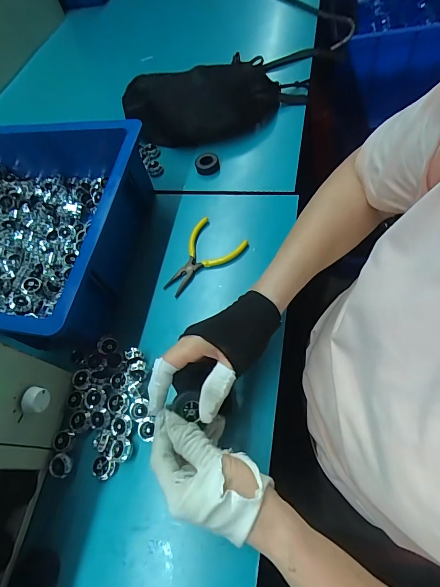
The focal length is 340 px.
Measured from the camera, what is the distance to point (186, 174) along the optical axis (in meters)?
0.552

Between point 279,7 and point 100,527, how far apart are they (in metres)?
1.017

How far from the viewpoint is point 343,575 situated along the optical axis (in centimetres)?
26.0

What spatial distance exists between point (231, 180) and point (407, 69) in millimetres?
786

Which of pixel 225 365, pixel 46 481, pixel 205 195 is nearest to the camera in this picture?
pixel 225 365

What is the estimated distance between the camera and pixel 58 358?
40.1 centimetres

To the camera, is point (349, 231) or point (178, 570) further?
point (349, 231)

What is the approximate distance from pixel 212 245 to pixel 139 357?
181 mm

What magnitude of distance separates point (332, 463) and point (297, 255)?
25.4cm

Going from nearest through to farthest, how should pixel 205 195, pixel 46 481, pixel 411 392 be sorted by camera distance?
pixel 411 392
pixel 46 481
pixel 205 195

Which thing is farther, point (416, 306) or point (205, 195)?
point (205, 195)

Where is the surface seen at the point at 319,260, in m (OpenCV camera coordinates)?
(0.110, -0.036, 0.376)

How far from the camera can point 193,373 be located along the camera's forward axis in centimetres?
33.6

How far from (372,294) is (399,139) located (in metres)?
0.140

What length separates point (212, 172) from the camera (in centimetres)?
54.8

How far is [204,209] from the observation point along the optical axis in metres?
0.517

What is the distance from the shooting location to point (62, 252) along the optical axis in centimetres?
47.1

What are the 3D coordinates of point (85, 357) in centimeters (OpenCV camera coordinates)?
(-16.4, 7.9, 41.8)

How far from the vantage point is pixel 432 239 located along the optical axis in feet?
0.778

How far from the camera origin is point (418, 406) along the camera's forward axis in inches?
9.28

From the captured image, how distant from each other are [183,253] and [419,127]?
314mm

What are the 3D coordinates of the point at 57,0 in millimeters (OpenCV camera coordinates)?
(-463, -834, 974)

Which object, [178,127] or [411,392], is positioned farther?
[178,127]
